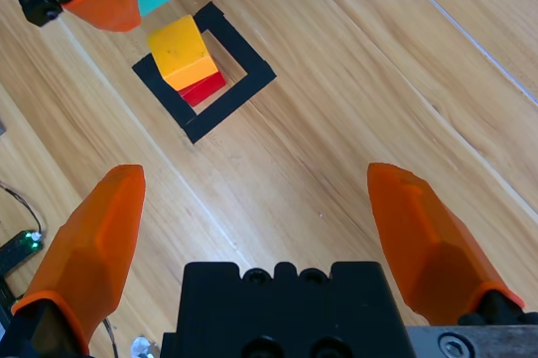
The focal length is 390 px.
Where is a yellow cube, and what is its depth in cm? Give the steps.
Position in the image: (185, 62)
Endpoints: (167, 25), (194, 83)
Apparent size = sqrt((194 - 167)^2 + (83 - 25)^2) = 64 px
Real size ≈ 5.0 cm
Depth = focal length * real size / apparent size = 390 * 5.0 / 64 = 30.5 cm
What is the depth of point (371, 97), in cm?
35.5
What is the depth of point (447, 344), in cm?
7.4
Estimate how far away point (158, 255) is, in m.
0.364
